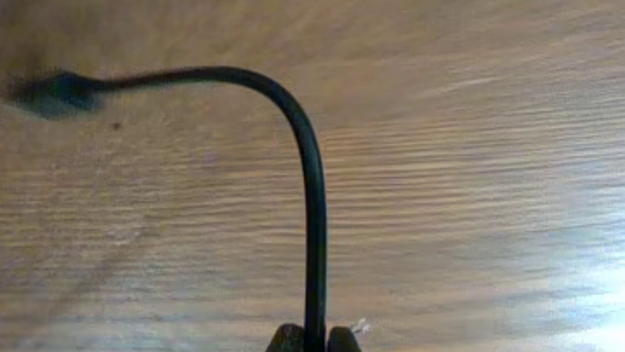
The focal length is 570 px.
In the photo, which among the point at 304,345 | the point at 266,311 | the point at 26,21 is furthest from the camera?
the point at 266,311

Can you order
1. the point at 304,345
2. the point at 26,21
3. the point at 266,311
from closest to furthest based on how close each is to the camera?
the point at 304,345 < the point at 26,21 < the point at 266,311

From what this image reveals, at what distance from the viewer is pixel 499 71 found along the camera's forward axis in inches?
5.96

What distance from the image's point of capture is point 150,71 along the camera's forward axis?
0.148 m

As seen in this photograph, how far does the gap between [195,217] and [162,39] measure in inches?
1.93

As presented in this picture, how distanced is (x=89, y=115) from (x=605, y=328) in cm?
16.4

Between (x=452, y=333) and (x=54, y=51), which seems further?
(x=452, y=333)

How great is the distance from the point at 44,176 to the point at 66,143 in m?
0.011

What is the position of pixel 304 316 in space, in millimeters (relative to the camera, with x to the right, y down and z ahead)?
(-2, 41, 166)

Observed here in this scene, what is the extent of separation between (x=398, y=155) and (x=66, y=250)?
0.315ft

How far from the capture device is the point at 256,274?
16.4 cm

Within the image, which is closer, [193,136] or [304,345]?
[304,345]

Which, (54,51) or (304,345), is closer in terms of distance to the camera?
(304,345)

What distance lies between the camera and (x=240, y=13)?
0.475 ft

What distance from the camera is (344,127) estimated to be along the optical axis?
6.05 inches

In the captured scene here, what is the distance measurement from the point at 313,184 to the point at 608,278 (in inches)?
3.73

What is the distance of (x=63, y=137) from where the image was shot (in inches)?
5.95

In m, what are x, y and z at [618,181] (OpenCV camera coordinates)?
(0.089, 0.001, 0.161)

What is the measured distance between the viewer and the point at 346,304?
16.7 centimetres

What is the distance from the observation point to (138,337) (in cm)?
16.7

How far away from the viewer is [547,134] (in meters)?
0.157

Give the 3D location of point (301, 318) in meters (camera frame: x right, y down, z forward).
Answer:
(-0.003, 0.042, 0.168)

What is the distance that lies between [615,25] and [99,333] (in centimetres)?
16.9
